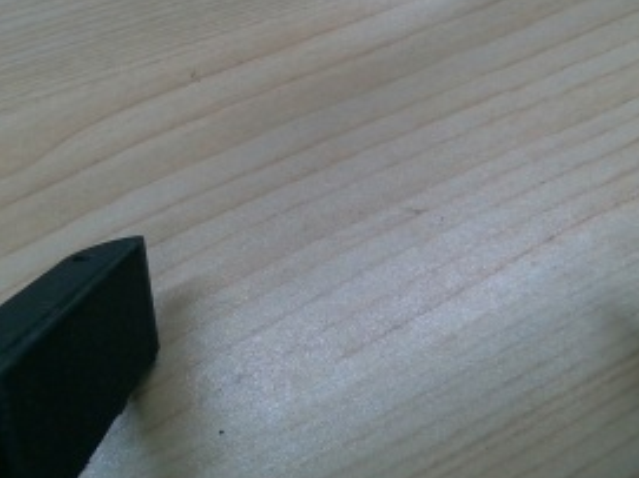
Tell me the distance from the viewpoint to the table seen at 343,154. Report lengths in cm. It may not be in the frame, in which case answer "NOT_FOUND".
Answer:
14.7
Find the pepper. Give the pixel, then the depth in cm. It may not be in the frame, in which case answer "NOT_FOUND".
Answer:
NOT_FOUND
